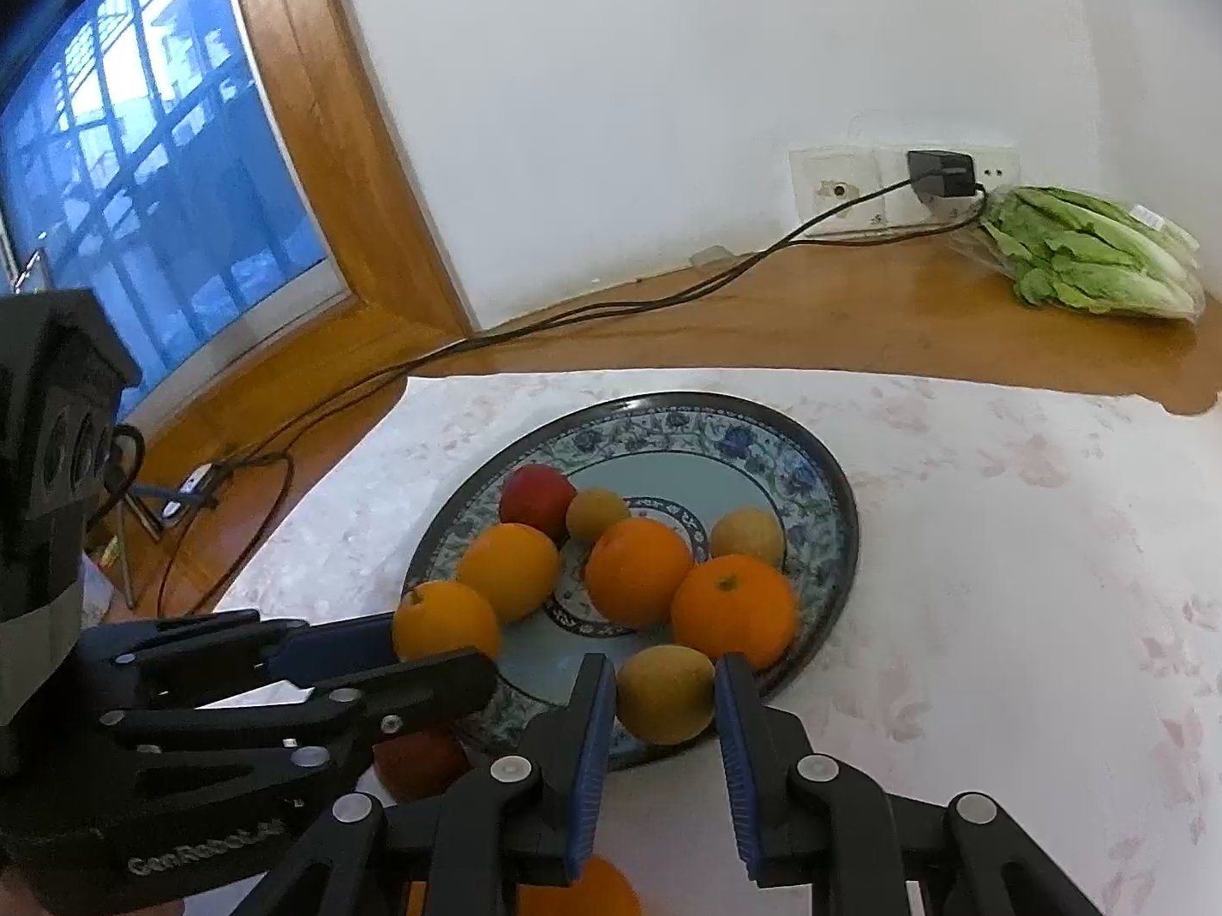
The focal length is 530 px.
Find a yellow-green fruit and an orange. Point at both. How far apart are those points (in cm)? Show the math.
Yellow-green fruit: at (664, 683), depth ≈ 12.0 cm
Orange: at (735, 606), depth ≈ 13.6 cm
Difference across the image ≈ 2.4 cm
Depth difference = 13.6 - 12.0 = 1.6 cm
Total distance = √(difference across the image² + depth difference²) = √(2.4² + 1.6²) = 2.9 cm
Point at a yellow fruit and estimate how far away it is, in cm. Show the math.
Pixel: (597, 509)
Edges: (568, 531), (616, 495)
Size in pixels = √((616 - 568)² + (531 - 495)²) = 60 px
Physical size ≈ 2.2 cm
Distance from the camera = focal length × physical size / size in pixels = 530 × 2.2 / 60 = 19.4 cm
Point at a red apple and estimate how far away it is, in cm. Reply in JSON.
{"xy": [536, 497], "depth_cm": 19.8}
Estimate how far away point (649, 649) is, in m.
0.127
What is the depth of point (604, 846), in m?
0.131
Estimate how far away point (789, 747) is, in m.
0.085
